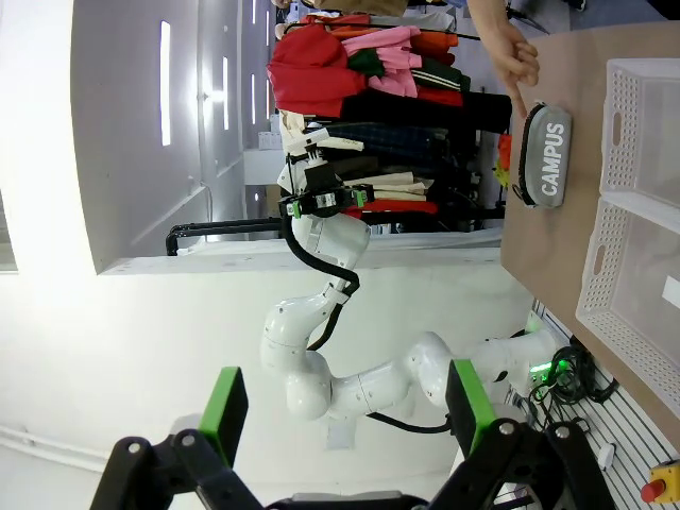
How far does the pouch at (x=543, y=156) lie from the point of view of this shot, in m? 0.658
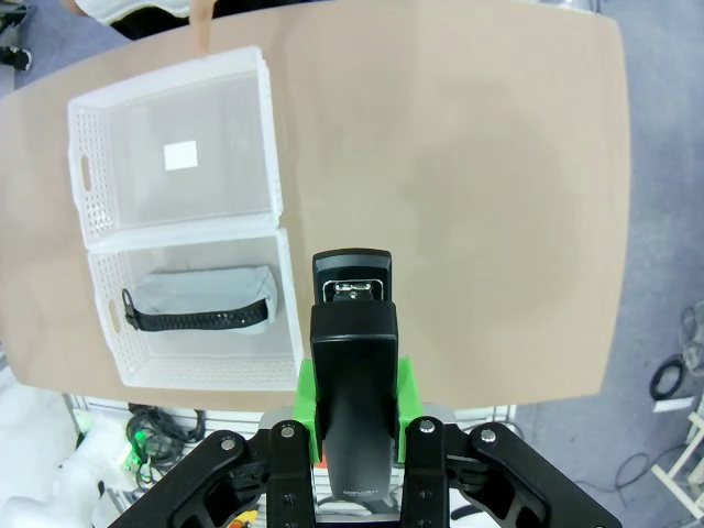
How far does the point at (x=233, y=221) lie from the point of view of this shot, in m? 0.481
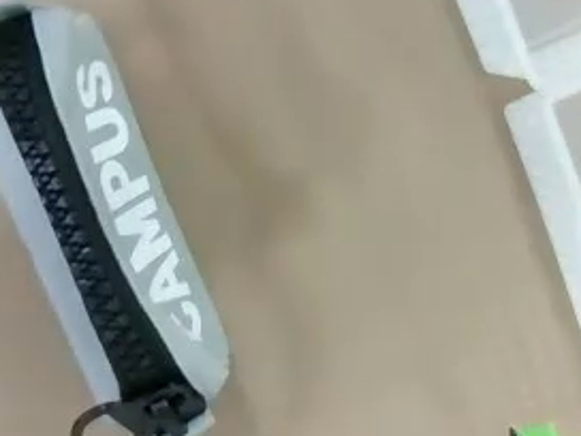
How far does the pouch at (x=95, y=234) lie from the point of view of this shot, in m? 0.310
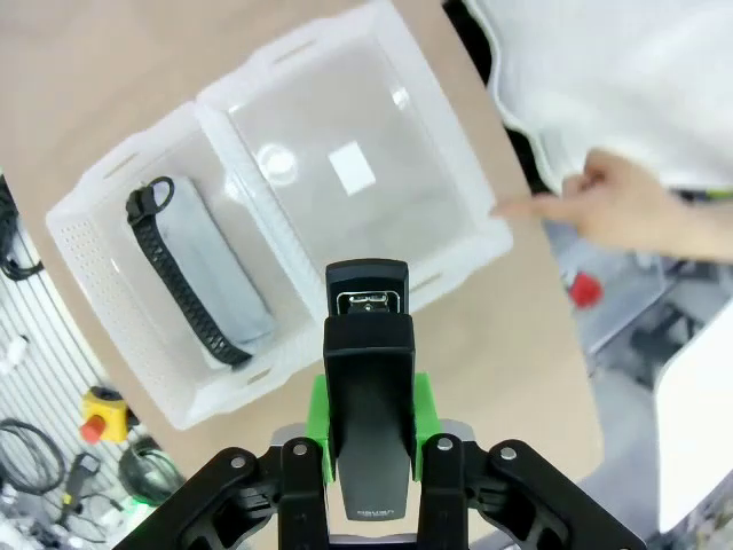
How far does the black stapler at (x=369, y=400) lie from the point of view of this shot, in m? 0.117
